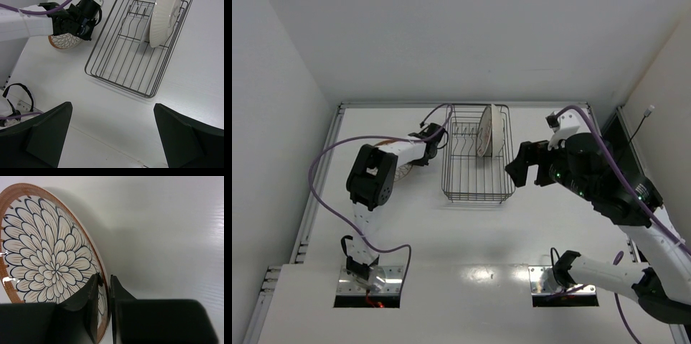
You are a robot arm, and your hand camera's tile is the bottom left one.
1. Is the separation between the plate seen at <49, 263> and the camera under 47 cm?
Yes
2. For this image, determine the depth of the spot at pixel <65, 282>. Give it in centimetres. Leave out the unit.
19.0
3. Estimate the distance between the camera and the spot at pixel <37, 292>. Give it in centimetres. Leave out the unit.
21.2
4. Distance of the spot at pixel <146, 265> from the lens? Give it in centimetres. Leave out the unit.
13.6
